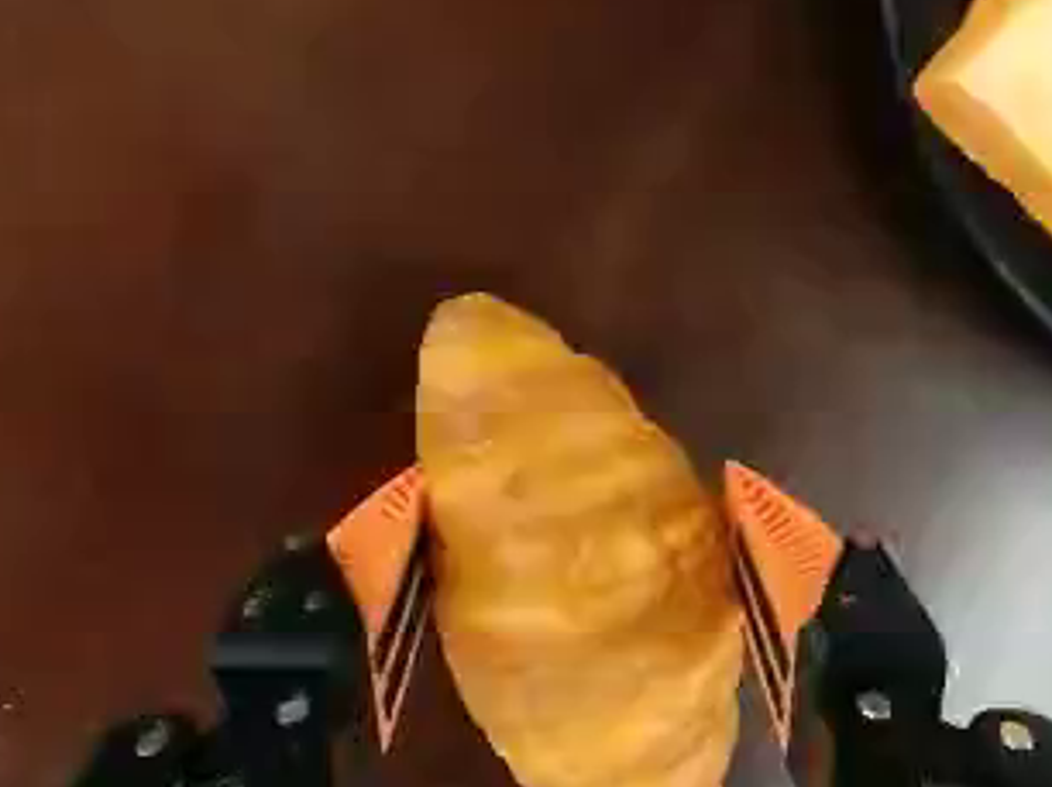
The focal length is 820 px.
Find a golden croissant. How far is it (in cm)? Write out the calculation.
Position in the image: (589, 613)
Edge pixels: (438, 620), (731, 588)
Apparent span = √((731 - 438)² + (620 - 588)²) = 295 px
True span ≈ 6.0 cm
Depth = focal length × true span / apparent span = 820 × 6.0 / 295 = 16.7 cm
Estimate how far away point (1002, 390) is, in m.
0.23
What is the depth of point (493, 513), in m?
0.16
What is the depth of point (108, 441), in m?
0.18
